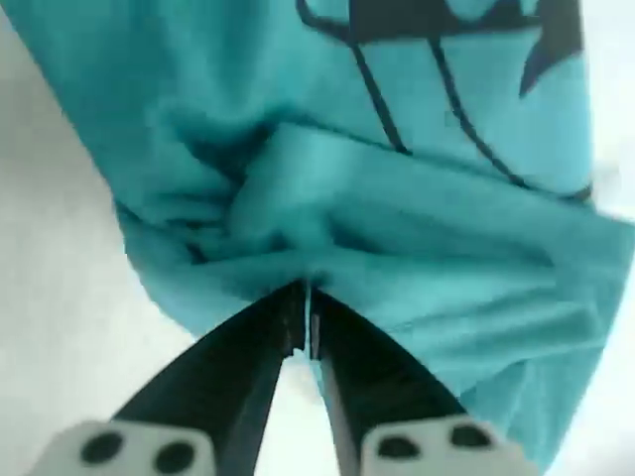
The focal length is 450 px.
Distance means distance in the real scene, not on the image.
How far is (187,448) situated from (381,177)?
9.0 cm

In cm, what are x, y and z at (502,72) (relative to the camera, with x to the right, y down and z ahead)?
(5.0, -4.7, 12.7)

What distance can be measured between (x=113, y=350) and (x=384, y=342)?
114mm

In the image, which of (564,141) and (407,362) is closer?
(407,362)

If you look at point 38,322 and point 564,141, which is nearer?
point 564,141

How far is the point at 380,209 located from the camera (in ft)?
0.456

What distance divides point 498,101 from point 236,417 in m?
0.109

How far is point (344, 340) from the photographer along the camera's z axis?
110 millimetres

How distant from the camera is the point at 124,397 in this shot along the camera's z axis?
0.179 m

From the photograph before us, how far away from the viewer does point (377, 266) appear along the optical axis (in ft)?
0.460

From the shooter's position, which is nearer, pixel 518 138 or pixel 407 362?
pixel 407 362

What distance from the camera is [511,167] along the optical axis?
0.136 metres

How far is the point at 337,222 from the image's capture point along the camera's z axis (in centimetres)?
14.0

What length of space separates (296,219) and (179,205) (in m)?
0.036

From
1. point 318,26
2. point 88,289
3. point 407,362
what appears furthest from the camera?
point 88,289

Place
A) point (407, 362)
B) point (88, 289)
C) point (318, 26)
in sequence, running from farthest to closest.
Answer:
point (88, 289), point (318, 26), point (407, 362)

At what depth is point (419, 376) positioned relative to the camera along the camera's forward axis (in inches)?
3.77

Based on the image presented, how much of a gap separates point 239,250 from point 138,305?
0.165 feet

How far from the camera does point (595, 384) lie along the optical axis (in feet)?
0.588

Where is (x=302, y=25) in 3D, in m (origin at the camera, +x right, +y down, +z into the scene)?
(-0.007, -0.057, 0.120)

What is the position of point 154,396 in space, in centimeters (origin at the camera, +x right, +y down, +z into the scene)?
(-3.3, 3.1, 8.7)

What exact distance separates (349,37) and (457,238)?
0.068 m

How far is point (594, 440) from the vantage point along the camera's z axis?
0.192m
